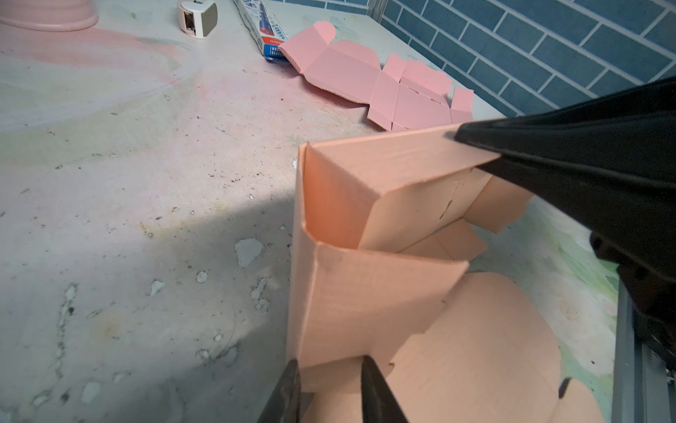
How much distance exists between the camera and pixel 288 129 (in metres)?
0.26

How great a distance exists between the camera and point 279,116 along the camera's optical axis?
0.890 feet

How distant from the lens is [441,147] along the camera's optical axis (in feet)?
0.32

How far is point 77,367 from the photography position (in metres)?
0.10

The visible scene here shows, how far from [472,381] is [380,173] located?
16.8cm

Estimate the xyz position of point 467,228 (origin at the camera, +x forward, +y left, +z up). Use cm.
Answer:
(25.0, -13.3, -1.8)

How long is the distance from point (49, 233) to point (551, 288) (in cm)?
40.8

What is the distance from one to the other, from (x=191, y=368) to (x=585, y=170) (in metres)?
0.18

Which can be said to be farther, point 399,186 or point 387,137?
point 387,137

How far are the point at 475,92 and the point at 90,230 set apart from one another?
772mm

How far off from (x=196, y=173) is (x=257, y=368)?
14.4cm

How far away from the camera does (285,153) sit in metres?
0.24

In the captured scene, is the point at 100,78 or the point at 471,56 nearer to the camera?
the point at 100,78

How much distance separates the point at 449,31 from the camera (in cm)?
64.9

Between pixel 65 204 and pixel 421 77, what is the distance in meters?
0.53

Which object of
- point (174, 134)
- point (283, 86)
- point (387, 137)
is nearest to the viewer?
point (387, 137)

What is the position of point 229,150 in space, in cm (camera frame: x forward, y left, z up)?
(21.5, 9.8, 5.0)

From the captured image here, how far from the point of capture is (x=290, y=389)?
71 mm

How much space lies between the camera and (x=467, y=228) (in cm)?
25.0

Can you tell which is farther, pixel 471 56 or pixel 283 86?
pixel 471 56

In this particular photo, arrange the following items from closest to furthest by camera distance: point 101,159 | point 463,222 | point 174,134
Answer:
point 101,159, point 174,134, point 463,222

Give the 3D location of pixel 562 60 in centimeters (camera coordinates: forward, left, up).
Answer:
(52.7, -45.2, 28.2)

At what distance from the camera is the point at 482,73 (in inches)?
24.61
